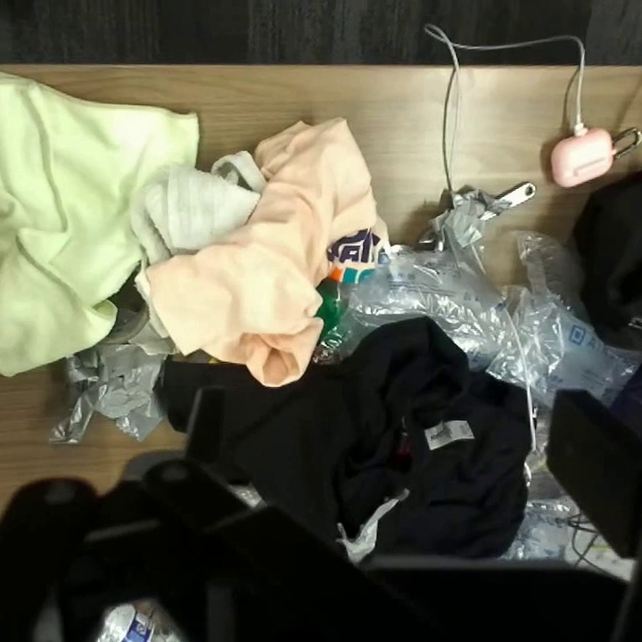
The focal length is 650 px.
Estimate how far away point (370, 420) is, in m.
0.621
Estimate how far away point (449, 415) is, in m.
0.650
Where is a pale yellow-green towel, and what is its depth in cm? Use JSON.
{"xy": [44, 214], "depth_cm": 59.9}
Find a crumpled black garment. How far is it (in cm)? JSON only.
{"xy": [275, 427], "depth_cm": 64.0}
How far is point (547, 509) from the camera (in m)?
0.828
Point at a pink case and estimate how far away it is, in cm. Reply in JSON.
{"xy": [582, 157], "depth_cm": 70.7}
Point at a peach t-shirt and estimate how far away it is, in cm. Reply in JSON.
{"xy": [267, 268], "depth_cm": 57.8}
